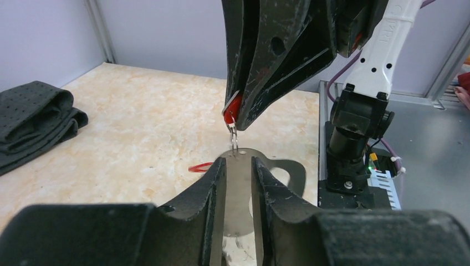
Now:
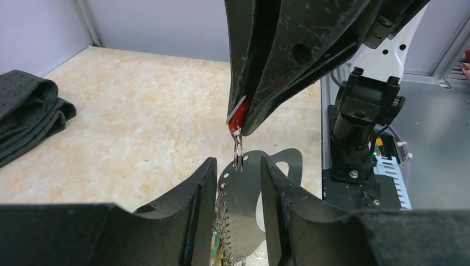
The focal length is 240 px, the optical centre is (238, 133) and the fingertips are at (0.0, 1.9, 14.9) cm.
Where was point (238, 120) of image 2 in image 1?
[232, 112]
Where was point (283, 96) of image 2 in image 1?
[272, 95]
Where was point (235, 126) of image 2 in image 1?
[230, 117]
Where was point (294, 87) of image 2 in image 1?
[282, 88]
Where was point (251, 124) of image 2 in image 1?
[243, 117]
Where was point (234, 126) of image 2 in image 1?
[229, 118]
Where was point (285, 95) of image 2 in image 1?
[274, 94]
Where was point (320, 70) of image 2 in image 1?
[302, 72]
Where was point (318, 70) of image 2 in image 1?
[300, 71]
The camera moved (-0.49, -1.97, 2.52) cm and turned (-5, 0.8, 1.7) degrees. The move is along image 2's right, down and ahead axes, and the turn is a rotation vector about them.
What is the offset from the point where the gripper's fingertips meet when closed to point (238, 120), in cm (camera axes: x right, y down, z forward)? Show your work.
In image 1: (232, 112)
Lens distortion: small
With the camera's turn undone = (232, 112) rotated by (5, -0.8, -1.7) degrees = (228, 91)
Parallax in y = 91 − 120 = -29 px
Pixels from centre = 91 − 133 = -42 px
Depth = (focal length × move down − pixels from centre × move ahead) / parallax = (240 × (-1.97) − (-42) × 2.52) / (-29) = (-472.8 − (-105.84)) / (-29) = -366.96 / (-29) = 12.7 cm
Right of the camera = (x − centre x) × depth / focal length = (238 − 238) × 12.7 / 240 = 0.0 cm
Down from the camera = (y − centre y) × depth / focal length = (120 − 133) × 12.7 / 240 = -0.7 cm
Offset = (right, down, depth) − fingertips = (0.0, -0.7, 12.7) − (0.0, 1.9, 14.9) = (0.0, -2.6, -2.2) cm
Between the fingers? no
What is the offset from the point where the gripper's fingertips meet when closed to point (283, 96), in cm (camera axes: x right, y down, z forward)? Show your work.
In image 1: (272, 95)
Lens distortion: small
With the camera's turn undone = (272, 95) rotated by (5, -0.8, -1.7) degrees = (268, 72)
Parallax in y = 72 − 96 = -24 px
Pixels from centre = 72 − 133 = -61 px
Depth = (focal length × move down − pixels from centre × move ahead) / parallax = (240 × (-1.97) − (-61) × 2.52) / (-24) = (-472.8 − (-153.72)) / (-24) = -319.08 / (-24) = 13.3 cm
Right of the camera = (x − centre x) × depth / focal length = (283 − 238) × 13.3 / 240 = 2.5 cm
Down from the camera = (y − centre y) × depth / focal length = (96 − 133) × 13.3 / 240 = -2.1 cm
Offset = (right, down, depth) − fingertips = (2.5, -2.1, 13.3) − (0.0, 1.9, 14.9) = (2.5, -4.0, -1.6) cm
Between the fingers? no
